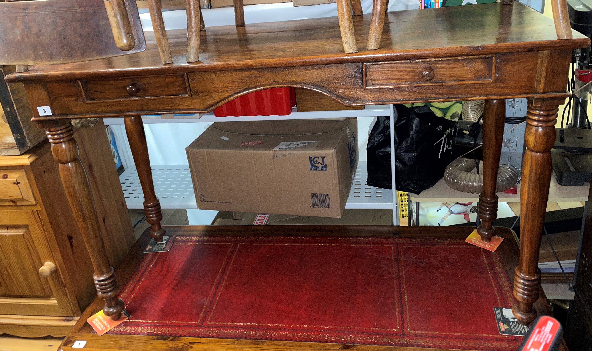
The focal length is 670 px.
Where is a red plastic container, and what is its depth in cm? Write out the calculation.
Position in the image: (260, 103)
Endpoints: (213, 111), (295, 97)
Size in the image = √((295 − 213)² + (111 − 97)²) = 83 px
Actual size ≈ 30.0 cm
Distance from the camera = focal length × actual size ÷ size in the image = 670 × 30.0 ÷ 83 = 242.2 cm
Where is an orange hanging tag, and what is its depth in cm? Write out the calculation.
Position in the image: (105, 321)
Endpoints: (88, 323), (129, 317)
Size in the image = √((129 − 88)² + (323 − 317)²) = 41 px
Actual size ≈ 13.1 cm
Distance from the camera = focal length × actual size ÷ size in the image = 670 × 13.1 ÷ 41 = 214.1 cm
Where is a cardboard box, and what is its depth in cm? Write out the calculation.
Position in the image: (275, 166)
Endpoints: (190, 168), (357, 163)
Size in the image = √((357 − 190)² + (168 − 163)²) = 167 px
Actual size ≈ 62.9 cm
Distance from the camera = focal length × actual size ÷ size in the image = 670 × 62.9 ÷ 167 = 252.4 cm
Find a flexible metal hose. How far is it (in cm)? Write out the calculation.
Position in the image: (476, 180)
Endpoints: (444, 174), (517, 179)
Size in the image = √((517 − 444)² + (179 − 174)²) = 73 px
Actual size ≈ 26.6 cm
Distance from the camera = focal length × actual size ÷ size in the image = 670 × 26.6 ÷ 73 = 244.1 cm
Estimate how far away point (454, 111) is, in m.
2.698
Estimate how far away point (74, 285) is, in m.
2.308
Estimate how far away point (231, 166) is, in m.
2.530
